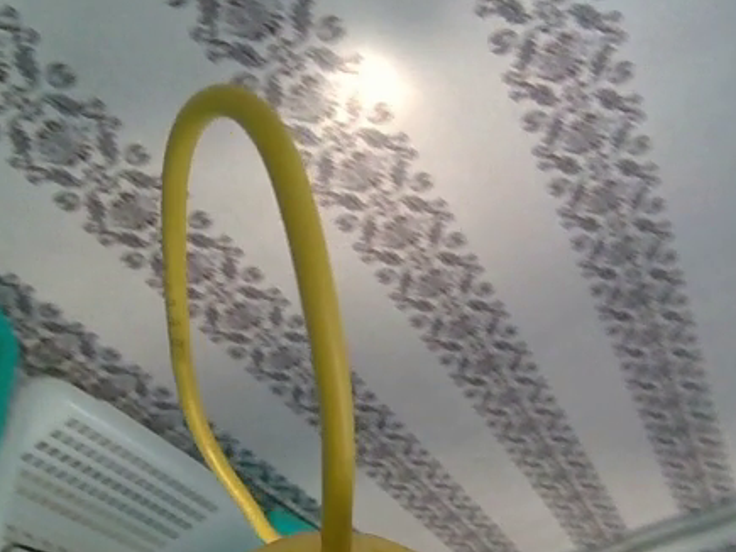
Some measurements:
the spot at pixel (x=645, y=505) distance from viewpoint (cm) = 82.2
distance from camera to the spot at pixel (x=518, y=474) (cm) = 72.7
estimated 3D distance, the spot at pixel (x=129, y=38) to the spot at pixel (x=171, y=43) (cm) = 2.2
the spot at pixel (x=171, y=43) observed depth (cm) = 35.5
viewer distance to the spot at pixel (x=129, y=38) (cm) = 34.9
